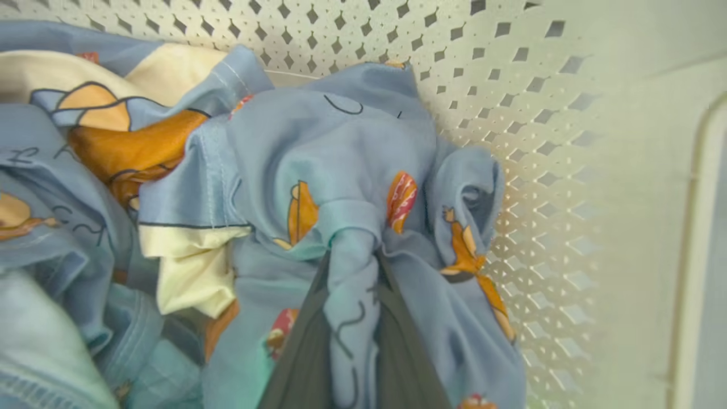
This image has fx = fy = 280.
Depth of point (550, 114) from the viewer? 9.8 cm from the camera.
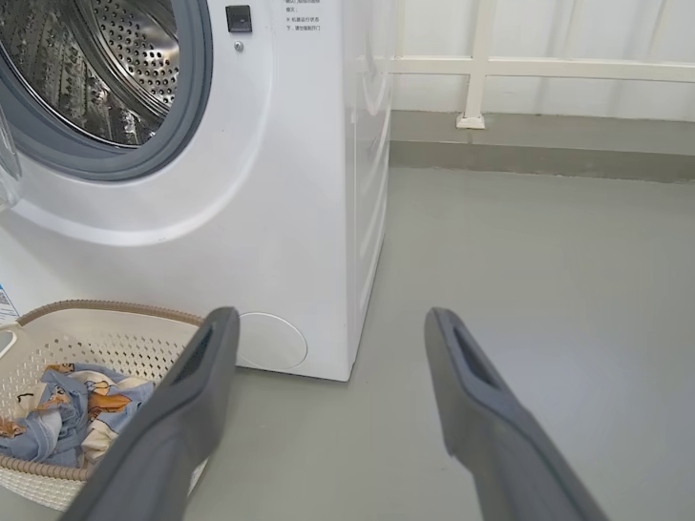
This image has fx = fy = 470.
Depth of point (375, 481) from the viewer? 53.4 cm from the camera.
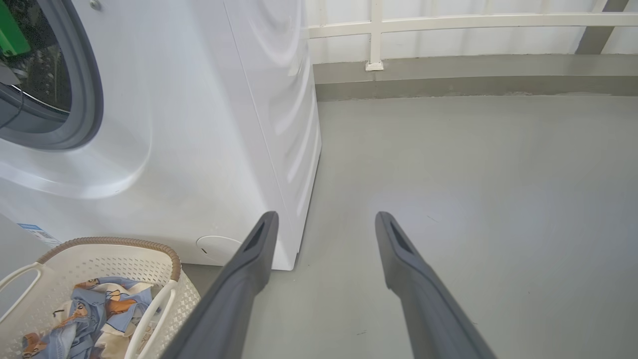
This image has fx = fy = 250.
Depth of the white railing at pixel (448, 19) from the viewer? 83.3 cm from the camera.
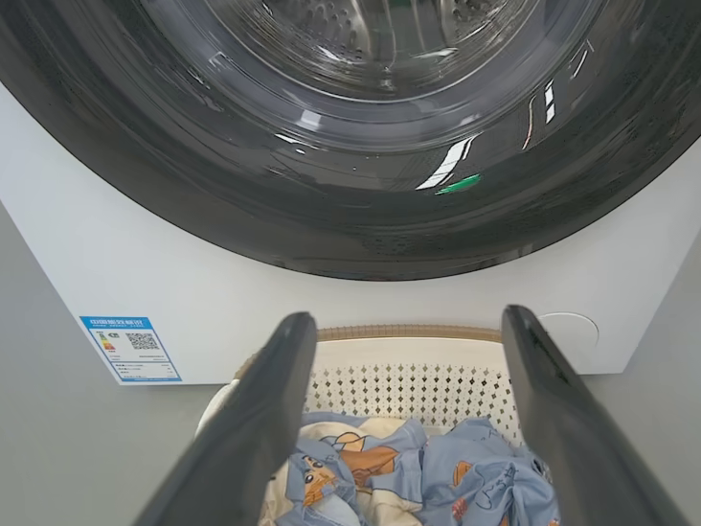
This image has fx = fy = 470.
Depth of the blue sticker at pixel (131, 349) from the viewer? 50.9 cm from the camera.
